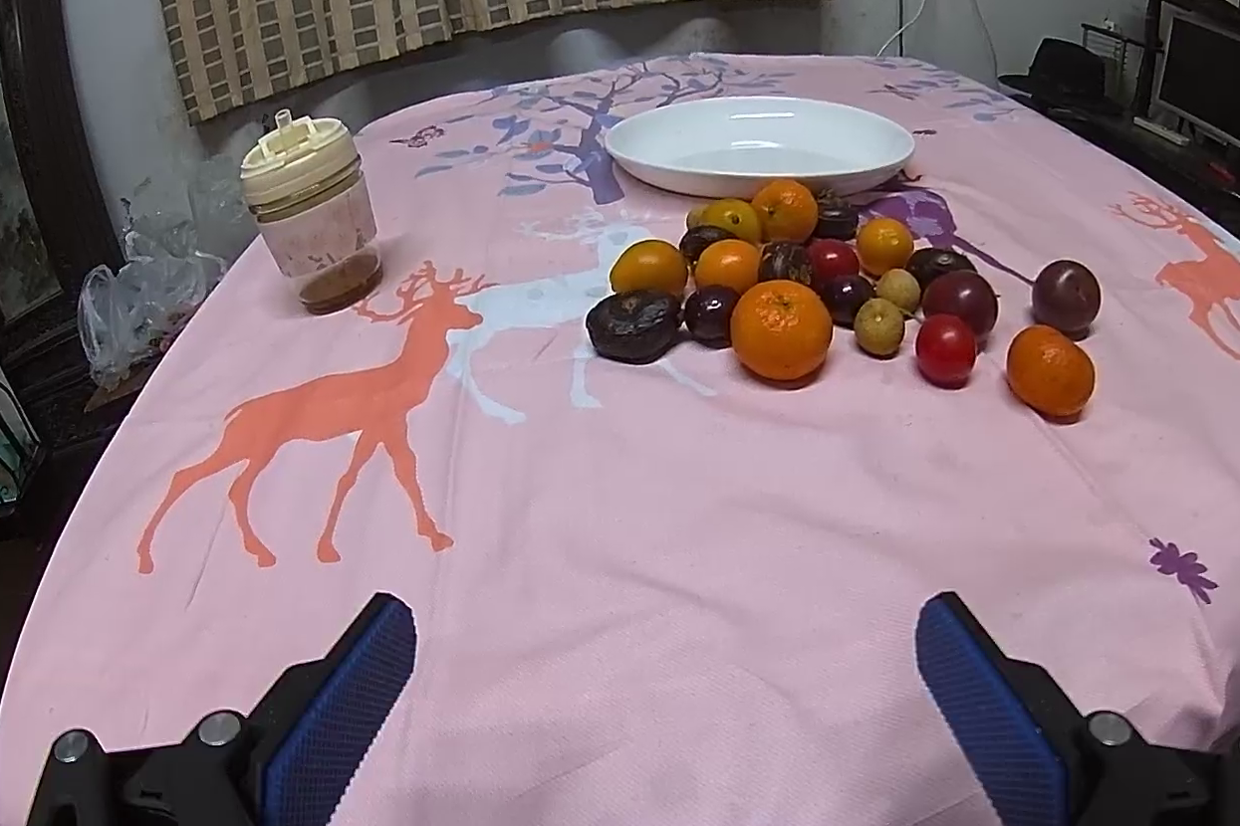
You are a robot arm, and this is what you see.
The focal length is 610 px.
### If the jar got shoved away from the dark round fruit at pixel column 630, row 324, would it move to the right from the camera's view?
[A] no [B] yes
A

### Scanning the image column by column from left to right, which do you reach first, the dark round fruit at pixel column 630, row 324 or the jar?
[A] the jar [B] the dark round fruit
A

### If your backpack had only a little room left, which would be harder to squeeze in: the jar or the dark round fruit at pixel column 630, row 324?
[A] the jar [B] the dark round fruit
A

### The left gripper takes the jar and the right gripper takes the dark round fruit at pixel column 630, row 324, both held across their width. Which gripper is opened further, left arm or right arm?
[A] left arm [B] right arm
A

